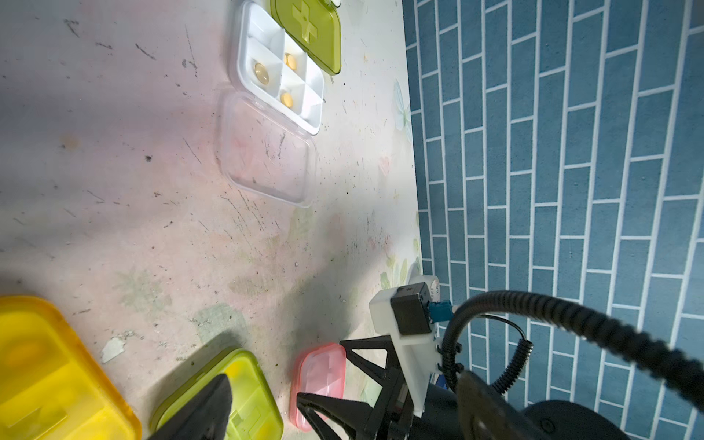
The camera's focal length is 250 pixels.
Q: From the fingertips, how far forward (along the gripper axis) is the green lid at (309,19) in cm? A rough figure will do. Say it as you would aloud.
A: twenty-six centimetres
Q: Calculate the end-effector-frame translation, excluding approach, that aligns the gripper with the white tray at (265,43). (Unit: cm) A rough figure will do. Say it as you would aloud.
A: left seven centimetres / up thirteen centimetres
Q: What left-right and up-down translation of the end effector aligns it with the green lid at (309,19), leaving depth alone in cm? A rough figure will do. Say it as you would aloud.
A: left four centimetres / up sixteen centimetres
